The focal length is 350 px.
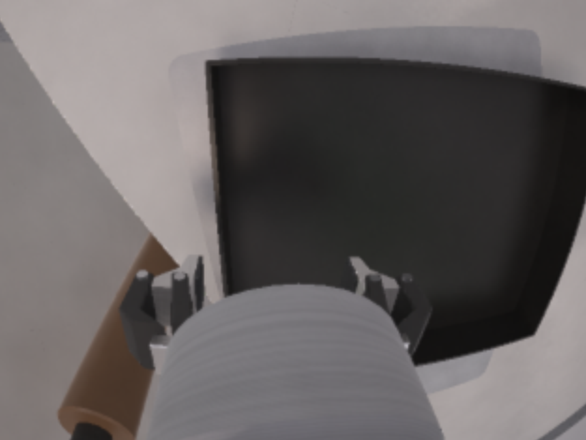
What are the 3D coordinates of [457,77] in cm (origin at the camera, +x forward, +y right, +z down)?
(18.2, 10.1, -8.2)

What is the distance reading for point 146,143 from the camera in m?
0.182

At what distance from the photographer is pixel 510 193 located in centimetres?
22.1

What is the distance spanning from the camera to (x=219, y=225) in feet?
0.549

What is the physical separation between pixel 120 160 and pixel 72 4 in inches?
3.91

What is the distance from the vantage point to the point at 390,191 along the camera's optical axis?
208 millimetres

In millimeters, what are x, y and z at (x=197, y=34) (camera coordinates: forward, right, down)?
(160, -48, -98)

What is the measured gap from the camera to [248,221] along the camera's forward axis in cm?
20.6

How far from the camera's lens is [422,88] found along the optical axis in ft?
0.599

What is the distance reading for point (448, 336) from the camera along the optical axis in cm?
25.8

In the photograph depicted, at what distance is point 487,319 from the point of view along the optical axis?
27.1 centimetres

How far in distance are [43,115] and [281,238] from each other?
2.519ft
